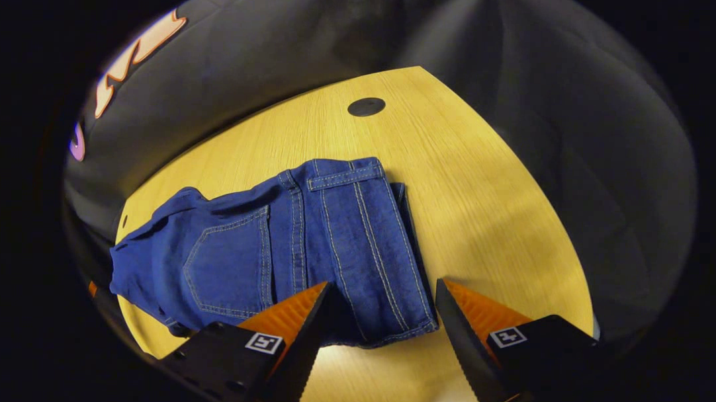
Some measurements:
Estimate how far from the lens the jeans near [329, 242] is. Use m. 0.15
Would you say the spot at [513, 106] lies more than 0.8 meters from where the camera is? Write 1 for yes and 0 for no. 0
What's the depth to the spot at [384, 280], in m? 0.14
